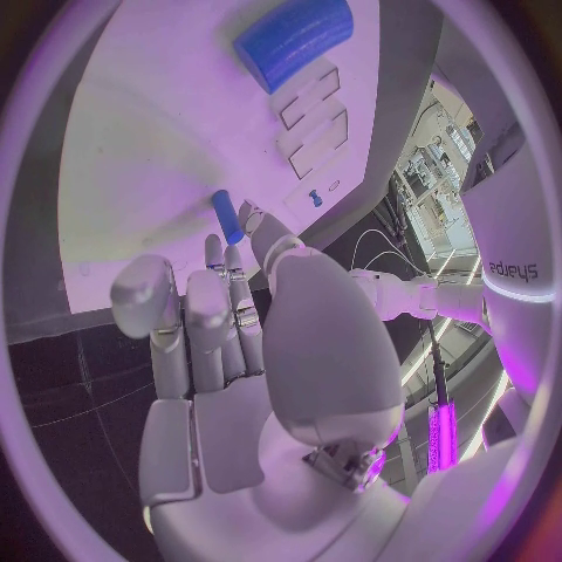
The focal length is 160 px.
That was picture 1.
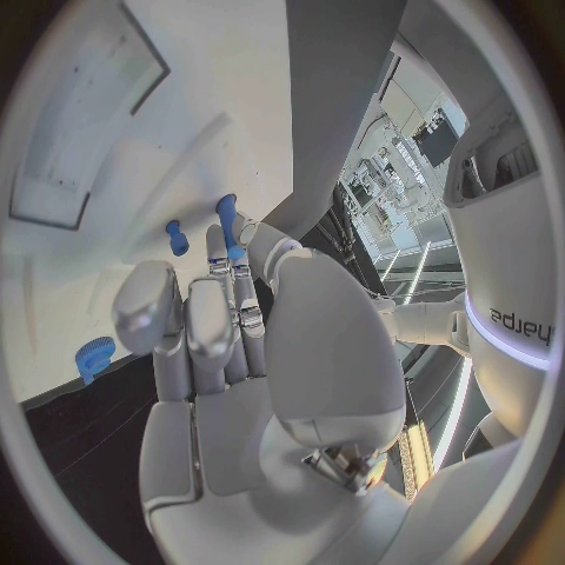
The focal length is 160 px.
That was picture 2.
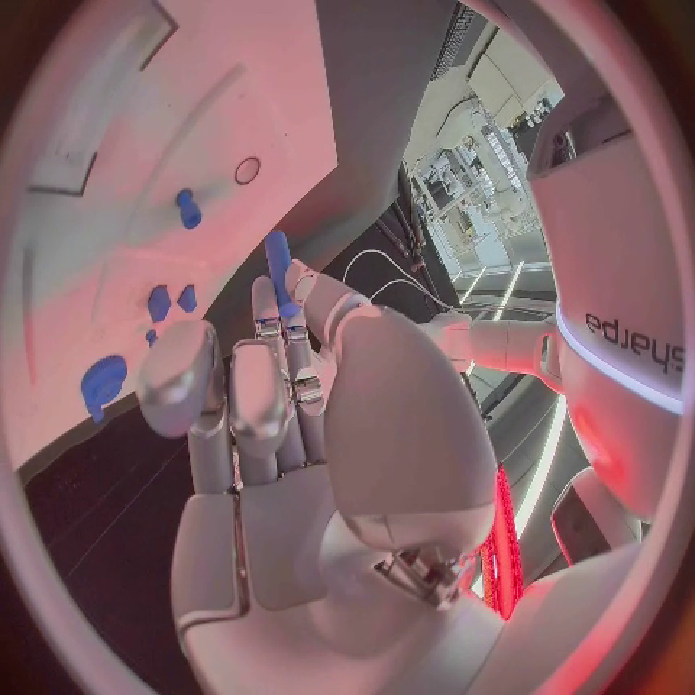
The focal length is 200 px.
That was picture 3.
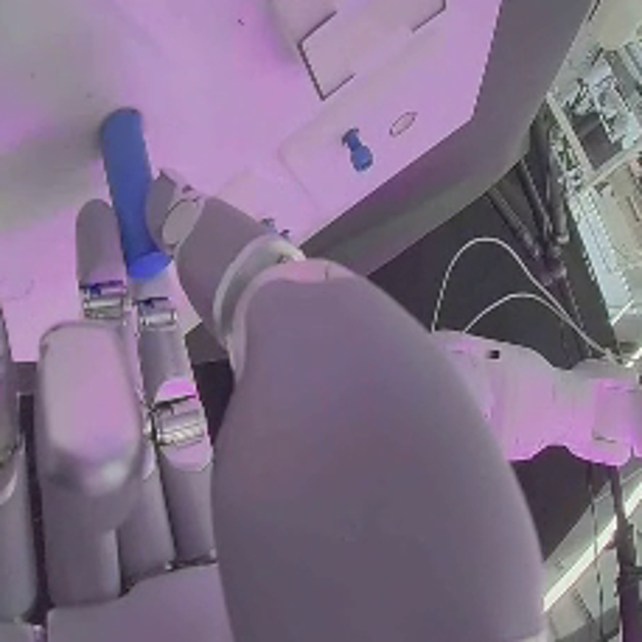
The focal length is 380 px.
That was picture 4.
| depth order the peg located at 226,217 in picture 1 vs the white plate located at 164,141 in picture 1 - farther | peg |
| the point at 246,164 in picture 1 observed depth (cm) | 13 |
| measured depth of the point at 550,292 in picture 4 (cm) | 73 |
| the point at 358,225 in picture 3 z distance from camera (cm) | 51 |
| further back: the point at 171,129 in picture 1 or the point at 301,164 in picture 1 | point at 301,164 in picture 1 |
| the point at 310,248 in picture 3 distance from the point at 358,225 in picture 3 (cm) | 19 |
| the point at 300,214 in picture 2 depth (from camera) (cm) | 38 |
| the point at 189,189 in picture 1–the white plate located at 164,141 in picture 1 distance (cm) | 4 |
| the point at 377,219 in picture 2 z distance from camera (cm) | 277 |
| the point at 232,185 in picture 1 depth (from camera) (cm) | 14 |
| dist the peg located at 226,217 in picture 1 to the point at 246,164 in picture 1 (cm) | 5 |
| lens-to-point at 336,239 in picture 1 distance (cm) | 71 |
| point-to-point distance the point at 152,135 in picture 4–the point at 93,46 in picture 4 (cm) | 5 |
